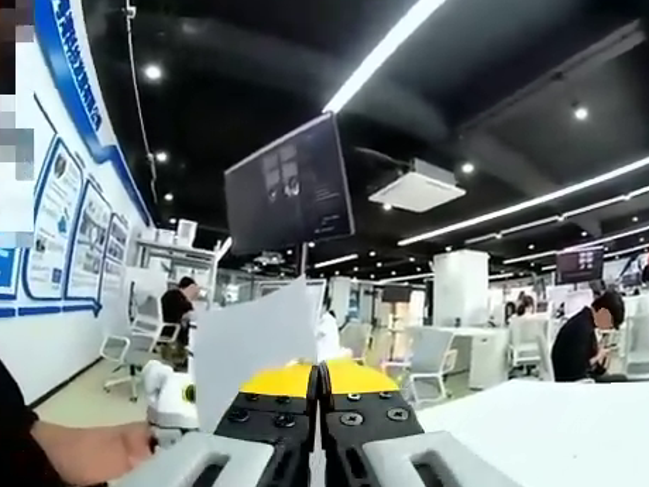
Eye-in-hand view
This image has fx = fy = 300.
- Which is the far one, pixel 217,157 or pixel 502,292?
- pixel 502,292
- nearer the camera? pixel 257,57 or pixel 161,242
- pixel 257,57
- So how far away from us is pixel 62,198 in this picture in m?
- 1.55 meters
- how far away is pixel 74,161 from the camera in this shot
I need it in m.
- 1.62 meters
